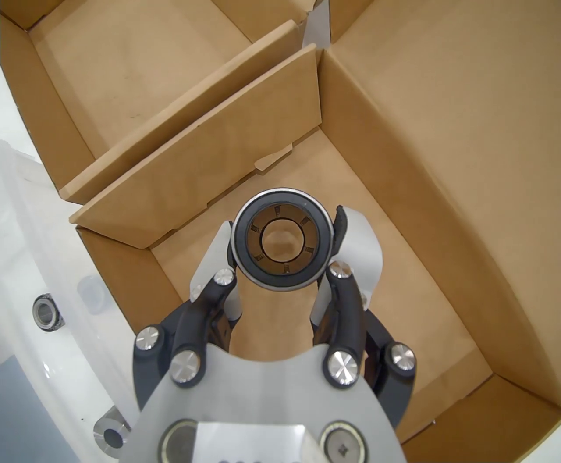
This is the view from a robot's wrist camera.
The real-world distance between the spot at pixel x=182, y=91 and the spot at pixel x=65, y=28 is approximately 7.7 inches.
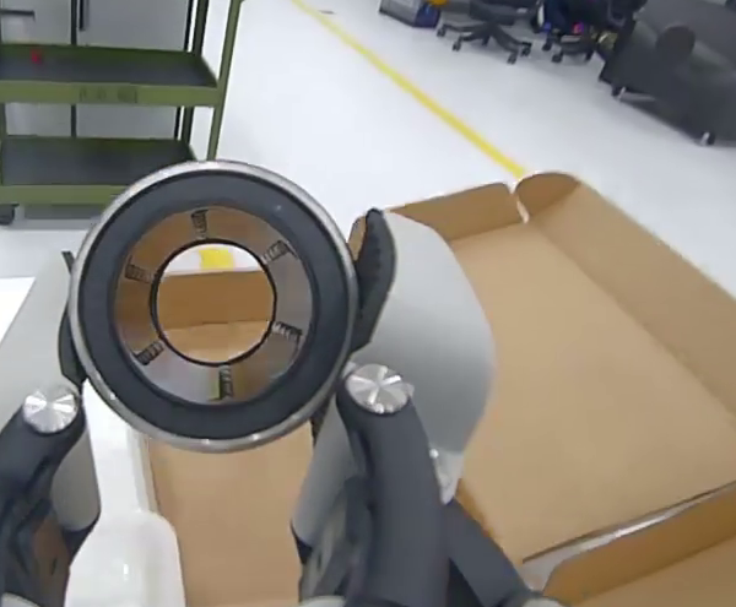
The real-world distance between the spot at pixel x=596, y=173 and the spot at pixel x=129, y=384 is approximately 104.2 inches.
